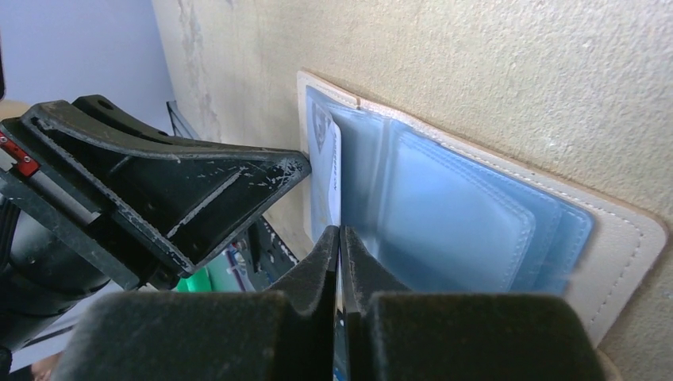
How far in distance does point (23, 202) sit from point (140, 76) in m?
0.482

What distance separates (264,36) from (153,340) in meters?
0.204

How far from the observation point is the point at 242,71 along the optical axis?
0.824ft

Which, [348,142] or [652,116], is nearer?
[652,116]

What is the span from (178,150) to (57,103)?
53 mm

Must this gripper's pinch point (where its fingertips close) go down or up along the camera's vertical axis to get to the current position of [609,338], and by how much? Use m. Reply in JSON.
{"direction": "down", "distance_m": 0.020}

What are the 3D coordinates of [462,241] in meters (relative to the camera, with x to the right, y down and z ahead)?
(0.040, 0.015, 0.117)

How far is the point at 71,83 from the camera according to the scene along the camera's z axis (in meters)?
0.498

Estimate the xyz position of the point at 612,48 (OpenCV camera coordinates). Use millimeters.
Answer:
(54, -30, 68)

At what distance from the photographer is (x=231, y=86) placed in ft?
0.934

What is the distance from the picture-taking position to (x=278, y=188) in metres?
0.184

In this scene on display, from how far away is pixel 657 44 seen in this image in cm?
6.3

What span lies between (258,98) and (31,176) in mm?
135

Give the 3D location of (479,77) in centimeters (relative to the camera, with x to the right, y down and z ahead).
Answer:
(3.8, -3.3, 9.4)

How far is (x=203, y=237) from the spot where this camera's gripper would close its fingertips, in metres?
0.080

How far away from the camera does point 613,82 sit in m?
0.070

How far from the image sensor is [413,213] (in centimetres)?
13.4

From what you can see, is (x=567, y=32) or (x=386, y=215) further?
(x=386, y=215)

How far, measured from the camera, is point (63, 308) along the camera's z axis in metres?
0.182

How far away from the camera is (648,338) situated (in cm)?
7.8

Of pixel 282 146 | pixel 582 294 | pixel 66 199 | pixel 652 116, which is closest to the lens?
pixel 652 116

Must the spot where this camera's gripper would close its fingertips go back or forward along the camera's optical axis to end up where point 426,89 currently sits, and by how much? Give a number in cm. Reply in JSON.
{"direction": "back", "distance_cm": 3.8}

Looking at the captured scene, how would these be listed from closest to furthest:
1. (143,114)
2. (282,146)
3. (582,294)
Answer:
(582,294), (282,146), (143,114)

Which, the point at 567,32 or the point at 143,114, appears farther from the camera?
the point at 143,114

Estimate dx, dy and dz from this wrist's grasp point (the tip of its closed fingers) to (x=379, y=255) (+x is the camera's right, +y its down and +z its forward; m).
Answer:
(0.019, 0.013, 0.015)

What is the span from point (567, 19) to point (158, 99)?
62.6cm

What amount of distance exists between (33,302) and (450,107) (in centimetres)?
21.5
